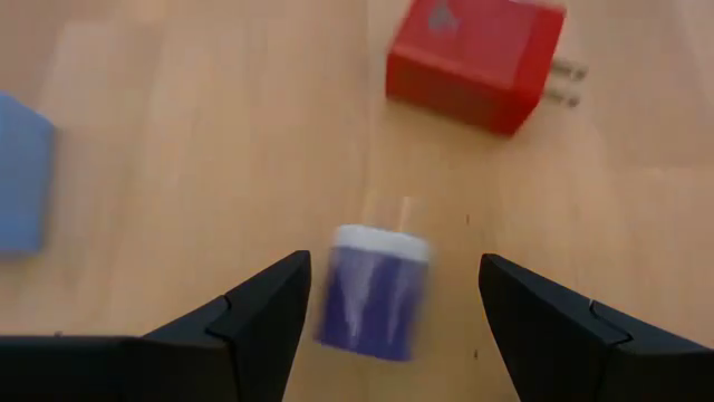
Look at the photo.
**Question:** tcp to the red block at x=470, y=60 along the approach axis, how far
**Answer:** 33 mm

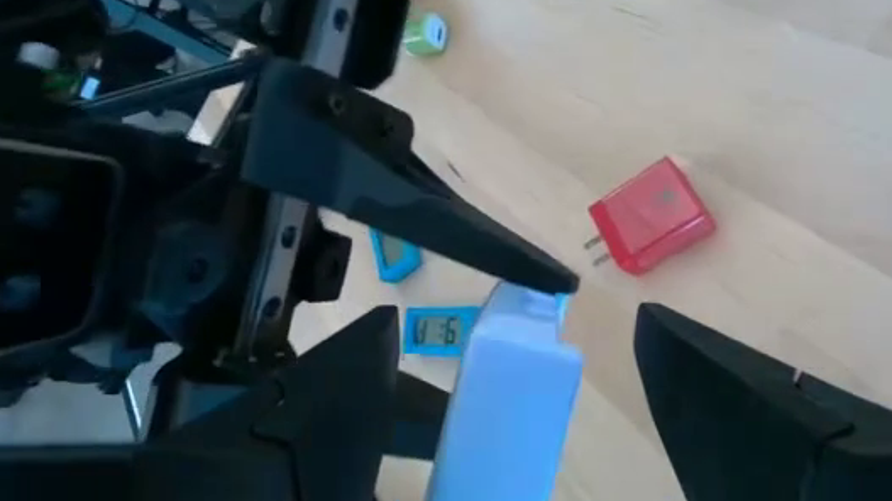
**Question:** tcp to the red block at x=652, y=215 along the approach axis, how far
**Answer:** 195 mm

